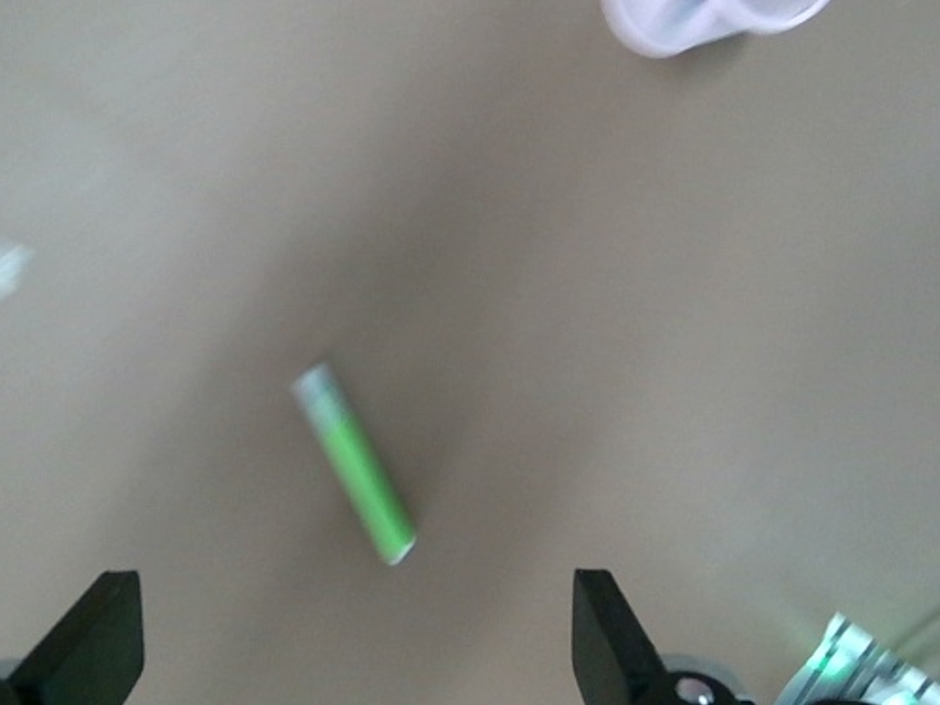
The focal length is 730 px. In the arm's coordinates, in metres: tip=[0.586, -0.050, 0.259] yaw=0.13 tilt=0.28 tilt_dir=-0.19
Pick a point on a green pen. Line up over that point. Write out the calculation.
Green pen: at (321, 400)
Spot straight below the gripper: (266, 344)
Error right in the image ≈ 0.030 m
Error up in the image ≈ -0.036 m
Image right, in the arm's axes = (cos(yaw), sin(yaw)) = (cos(0.13), sin(0.13)) = (0.992, 0.130)
Image up, in the arm's axes = (-sin(yaw), cos(yaw)) = (-0.130, 0.992)
Move = error right × image right + error up × image up = 0.030 × (0.992, 0.130) + (-0.036) × (-0.130, 0.992) = (0.034, -0.032) m
New position = tip + move = (0.586, -0.050) + (0.034, -0.032) = (0.620, -0.082) m
Distance to move = √(0.034² + (-0.032)²) = 0.047 m
Lined up to begin with (within 0.02 m)? 0.047 ≥ 0.02, so no
